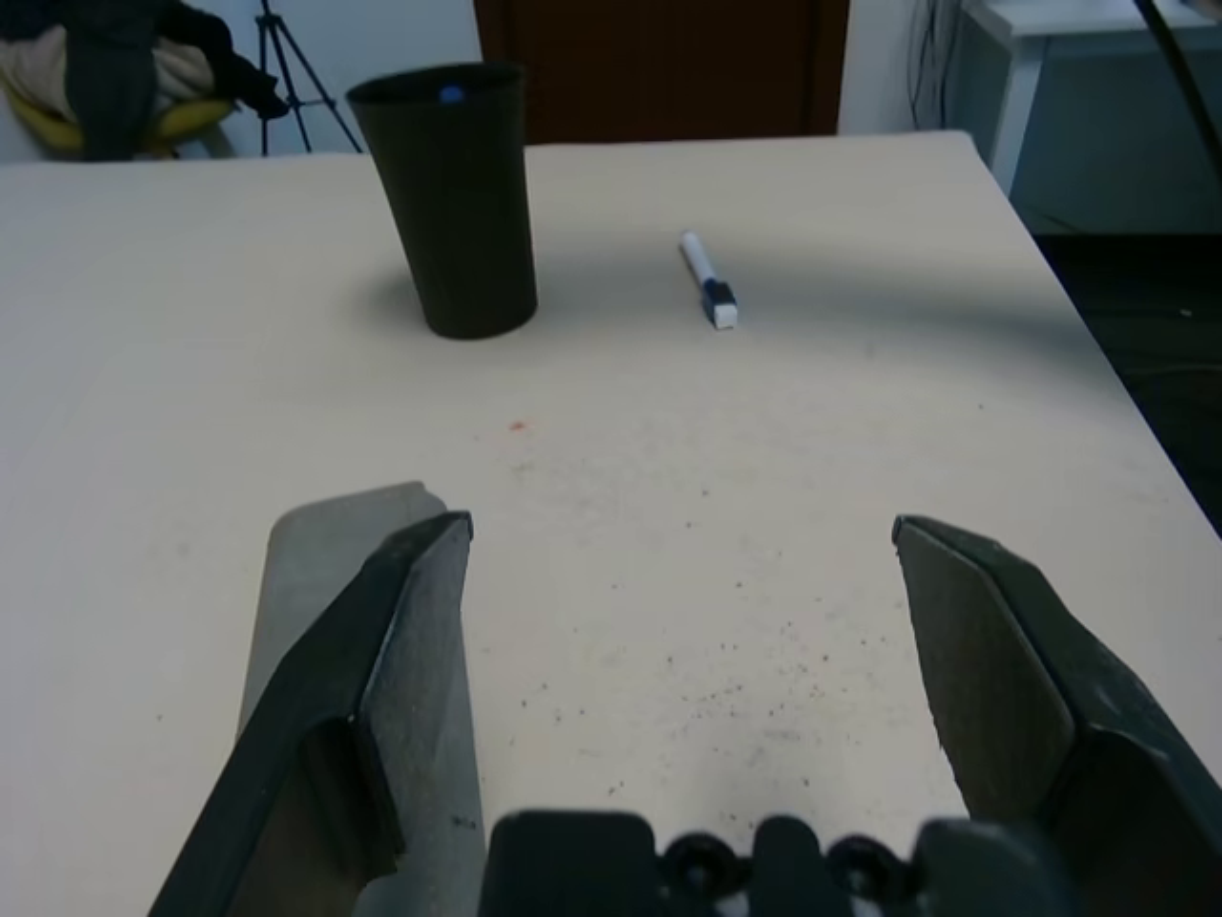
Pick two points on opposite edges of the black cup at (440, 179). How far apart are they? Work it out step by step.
Physical size ≈ 13.1 cm
Opposite edges: (434, 69), (450, 336)
Apparent size = sqrt((450 - 434)^2 + (336 - 69)^2) = 267 px
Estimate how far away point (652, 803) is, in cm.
18.4
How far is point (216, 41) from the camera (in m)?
1.359
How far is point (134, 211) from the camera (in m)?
0.604
